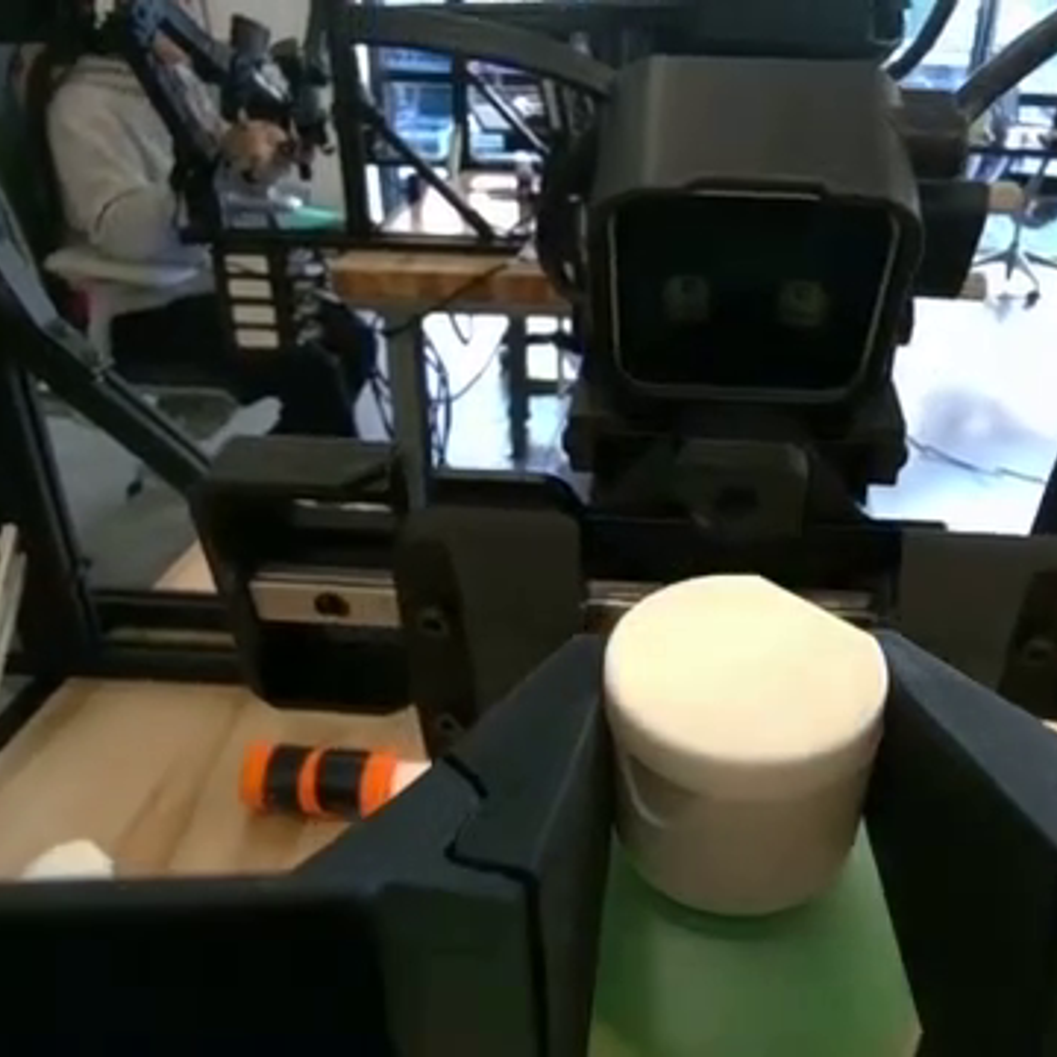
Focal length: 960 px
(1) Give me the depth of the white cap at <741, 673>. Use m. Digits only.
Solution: 0.089
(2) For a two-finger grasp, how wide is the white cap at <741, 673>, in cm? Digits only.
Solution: 2.7
